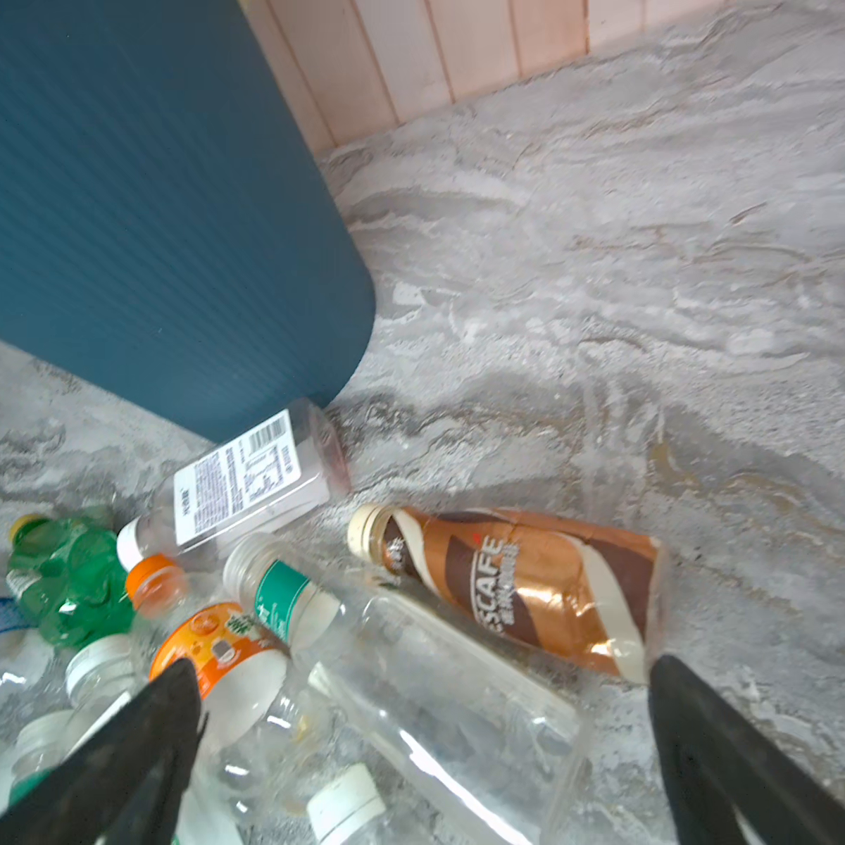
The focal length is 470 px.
Query: ok so the green lime label seen at 283,585 and the lime bottle seen at 67,576, which one is further away from the camera in this shot
Result: The lime bottle.
Query: How far should the jaws open to grab the lime bottle seen at 67,576? I need it in centimetres.
Result: 7.9 cm
Query: Length of the straight line joining the green lime label seen at 283,585 and the lime bottle seen at 67,576? I need it in centimetres.
Result: About 18.4 cm apart.
Query: What distance separates the white-capped bottle seen at 274,473 from the camera? I need it in centimetres.
Result: Roughly 29.8 cm.
